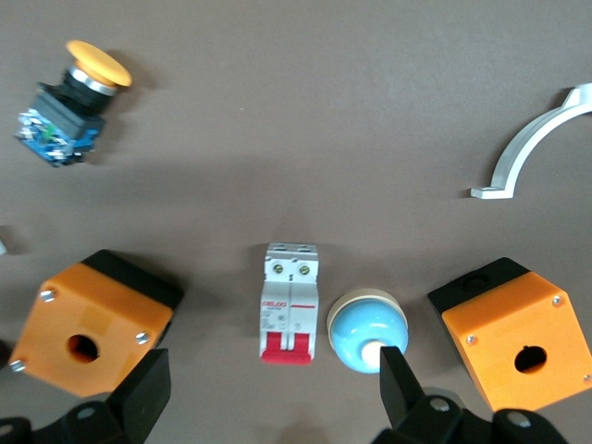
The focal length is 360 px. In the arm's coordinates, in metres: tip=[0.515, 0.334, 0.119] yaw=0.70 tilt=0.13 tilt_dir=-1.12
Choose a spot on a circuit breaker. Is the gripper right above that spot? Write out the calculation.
Circuit breaker: pixel (289, 302)
Where the gripper would land: (282, 296)
Error right in the picture: about 0.004 m
Error up in the picture: about -0.003 m
Picture right, in the arm's axes = (cos(yaw), sin(yaw)) = (cos(0.70), sin(0.70)) = (0.765, 0.644)
Picture up, in the arm's axes = (-sin(yaw), cos(yaw)) = (-0.644, 0.765)
Move = error right * picture right + error up * picture up = 0.004 * (0.765, 0.644) + (-0.003) * (-0.644, 0.765) = (0.005, 0.000) m
Target = tip + move = (0.515, 0.334) + (0.005, 0.000) = (0.520, 0.334) m
Distance to move = sqrt(0.005^2 + 0.000^2) = 0.005 m
Lined up (within 0.02 m)? 0.005 < 0.02, so yes
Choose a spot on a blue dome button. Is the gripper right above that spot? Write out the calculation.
Blue dome button: pixel (367, 331)
Where the gripper would land: (282, 296)
Error right in the picture: about 0.058 m
Error up in the picture: about -0.040 m
Picture right, in the arm's axes = (cos(yaw), sin(yaw)) = (cos(0.70), sin(0.70)) = (0.765, 0.644)
Picture up, in the arm's axes = (-sin(yaw), cos(yaw)) = (-0.644, 0.765)
Move = error right * picture right + error up * picture up = 0.058 * (0.765, 0.644) + (-0.040) * (-0.644, 0.765) = (0.070, 0.007) m
Target = tip + move = (0.515, 0.334) + (0.070, 0.007) = (0.585, 0.341) m
Distance to move = sqrt(0.070^2 + 0.007^2) = 0.070 m
Lined up (within 0.02 m)? 0.070 >= 0.02, so no
